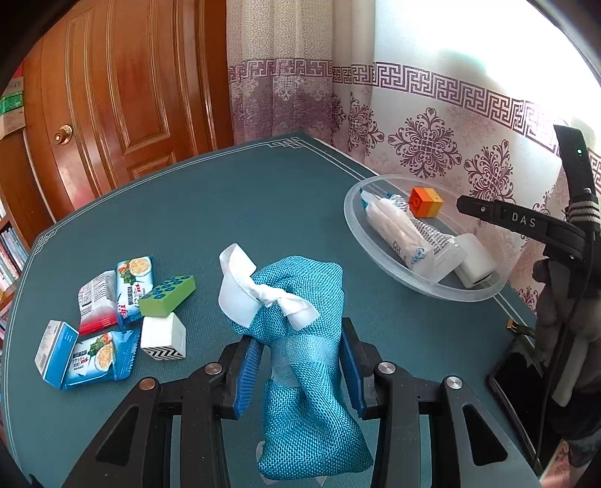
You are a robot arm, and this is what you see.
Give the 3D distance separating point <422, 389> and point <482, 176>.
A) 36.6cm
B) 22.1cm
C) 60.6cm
A) 36.6cm

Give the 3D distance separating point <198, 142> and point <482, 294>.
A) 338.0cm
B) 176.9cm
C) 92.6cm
C) 92.6cm

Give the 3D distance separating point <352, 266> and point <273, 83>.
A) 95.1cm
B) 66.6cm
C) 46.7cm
C) 46.7cm

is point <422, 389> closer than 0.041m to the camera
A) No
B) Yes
A) No

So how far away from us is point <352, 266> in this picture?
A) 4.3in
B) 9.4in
B) 9.4in

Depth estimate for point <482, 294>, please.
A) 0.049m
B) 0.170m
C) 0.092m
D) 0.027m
B) 0.170m

